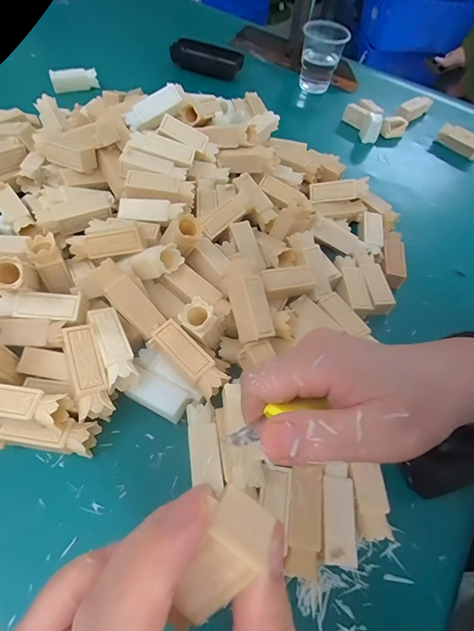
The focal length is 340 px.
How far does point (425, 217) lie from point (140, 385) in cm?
36.1

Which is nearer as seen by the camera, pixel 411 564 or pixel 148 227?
pixel 411 564

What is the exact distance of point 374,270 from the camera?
0.319 m

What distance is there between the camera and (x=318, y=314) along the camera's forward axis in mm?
289

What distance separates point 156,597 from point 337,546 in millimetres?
158

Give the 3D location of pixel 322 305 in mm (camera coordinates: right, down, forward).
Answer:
(74, -8, 294)

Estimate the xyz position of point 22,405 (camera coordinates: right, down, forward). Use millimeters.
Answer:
(-132, 56, 209)

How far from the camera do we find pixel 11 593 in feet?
0.625

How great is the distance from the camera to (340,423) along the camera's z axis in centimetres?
13.6

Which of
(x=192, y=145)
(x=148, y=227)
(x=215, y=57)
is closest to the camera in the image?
(x=148, y=227)

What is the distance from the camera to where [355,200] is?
14.44 inches

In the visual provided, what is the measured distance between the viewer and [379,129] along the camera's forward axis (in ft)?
1.503

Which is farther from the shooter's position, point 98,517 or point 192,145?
point 192,145

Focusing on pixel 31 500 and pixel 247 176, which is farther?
pixel 247 176

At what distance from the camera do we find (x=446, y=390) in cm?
15.9

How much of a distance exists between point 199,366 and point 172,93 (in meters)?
0.280

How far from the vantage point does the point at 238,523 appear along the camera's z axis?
107 millimetres

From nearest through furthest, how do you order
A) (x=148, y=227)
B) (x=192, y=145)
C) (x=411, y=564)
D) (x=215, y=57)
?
(x=411, y=564), (x=148, y=227), (x=192, y=145), (x=215, y=57)

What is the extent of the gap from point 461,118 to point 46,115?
579mm

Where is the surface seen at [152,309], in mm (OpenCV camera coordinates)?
(-62, -4, 250)

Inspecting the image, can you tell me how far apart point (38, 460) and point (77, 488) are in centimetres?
3.4

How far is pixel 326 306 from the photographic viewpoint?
294 mm

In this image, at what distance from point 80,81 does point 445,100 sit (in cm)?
53.6
